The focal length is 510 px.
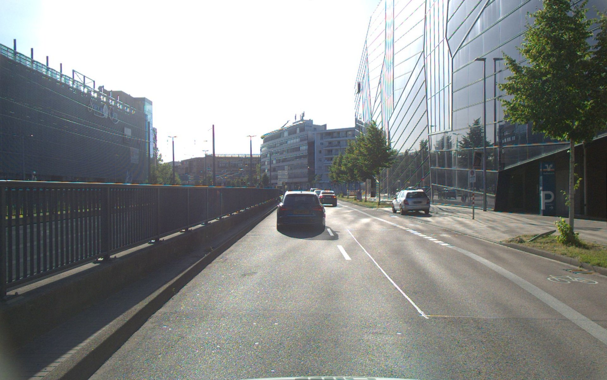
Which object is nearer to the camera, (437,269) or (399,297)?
(399,297)

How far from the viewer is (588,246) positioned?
12.6 metres

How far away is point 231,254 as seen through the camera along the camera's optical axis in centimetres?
1162

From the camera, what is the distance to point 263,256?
11.4 meters

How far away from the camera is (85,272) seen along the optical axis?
5.76 meters

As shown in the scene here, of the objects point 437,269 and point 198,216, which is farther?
point 198,216

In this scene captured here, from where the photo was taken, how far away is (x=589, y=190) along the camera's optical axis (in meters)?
24.4

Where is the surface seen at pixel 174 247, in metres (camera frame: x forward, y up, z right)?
(9.81, -1.10, -2.56)

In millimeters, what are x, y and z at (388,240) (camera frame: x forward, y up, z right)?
(15067, -1506, 2356)

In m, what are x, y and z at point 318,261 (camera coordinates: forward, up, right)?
(10.78, -1.49, 0.20)

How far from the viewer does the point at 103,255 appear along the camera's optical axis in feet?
22.7

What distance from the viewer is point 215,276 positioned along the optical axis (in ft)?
28.8

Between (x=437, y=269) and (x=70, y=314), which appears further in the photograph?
(x=437, y=269)

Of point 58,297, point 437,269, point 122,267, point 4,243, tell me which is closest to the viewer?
point 4,243

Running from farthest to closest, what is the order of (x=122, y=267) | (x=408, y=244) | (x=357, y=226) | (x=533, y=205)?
(x=533, y=205), (x=357, y=226), (x=408, y=244), (x=122, y=267)

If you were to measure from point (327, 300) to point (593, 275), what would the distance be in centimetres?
547

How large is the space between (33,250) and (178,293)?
8.49 ft

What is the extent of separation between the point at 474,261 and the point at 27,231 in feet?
28.6

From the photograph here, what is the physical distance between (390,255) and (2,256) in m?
8.76

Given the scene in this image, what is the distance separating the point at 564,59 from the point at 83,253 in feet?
37.5

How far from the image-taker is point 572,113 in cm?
1250

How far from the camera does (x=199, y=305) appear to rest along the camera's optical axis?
6.64 meters

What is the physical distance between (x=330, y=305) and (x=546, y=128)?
877cm
